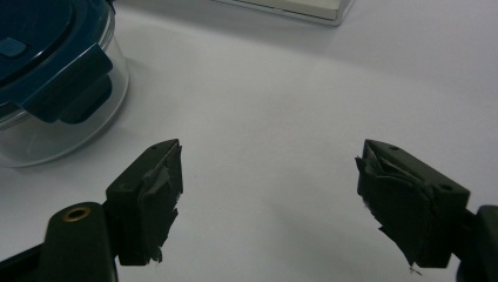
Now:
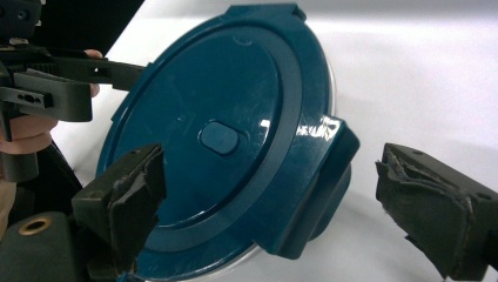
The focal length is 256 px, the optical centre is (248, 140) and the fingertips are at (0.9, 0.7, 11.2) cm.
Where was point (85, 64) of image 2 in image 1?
out of view
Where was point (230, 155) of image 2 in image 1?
[15, 58]
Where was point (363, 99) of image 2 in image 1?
[158, 69]
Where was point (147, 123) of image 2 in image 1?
out of view
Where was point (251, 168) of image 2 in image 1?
[27, 66]
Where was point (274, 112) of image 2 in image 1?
[59, 36]
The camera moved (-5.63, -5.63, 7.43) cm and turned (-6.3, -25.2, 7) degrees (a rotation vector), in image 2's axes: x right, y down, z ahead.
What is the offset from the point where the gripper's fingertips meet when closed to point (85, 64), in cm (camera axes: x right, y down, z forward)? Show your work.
Match in image 1: out of view, so can't triangulate
Depth ≈ 20.5 cm
Right of the camera ≈ -13.2 cm
Down from the camera ≈ -6.2 cm
From the fingertips = (right, down, depth) - fingertips = (-13.2, -6.2, 20.5) - (0.9, 0.7, 11.2) = (-14.1, -6.9, 9.3) cm
Would closing now pinch that exact spot? no
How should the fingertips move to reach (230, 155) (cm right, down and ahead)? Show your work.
Match in image 1: (15, 58)
Lens distortion: small
With the camera's turn undone = (15, 58) rotated by (6.3, 25.2, -7) degrees = (158, 67)
Parallax in y = 67 - 155 = -88 px
Pixels from centre = 67 - 140 = -73 px
Depth = (focal length * move down - pixels from centre * move ahead) / parallax = (256 * (-5.63) - (-73) * 7.43) / (-88) = (-1441.28 - (-542.39)) / (-88) = -898.89 / (-88) = 10.2 cm
Right of the camera = (x - centre x) * depth / focal length = (230 - 248) * 10.2 / 256 = -0.7 cm
Down from the camera = (y - centre y) * depth / focal length = (155 - 140) * 10.2 / 256 = 0.6 cm
From the fingertips = (right, down, depth) - fingertips = (-0.7, 0.6, 10.2) - (0.9, 0.7, 11.2) = (-1.6, -0.1, -1.0) cm
Would closing now pinch that exact spot? yes
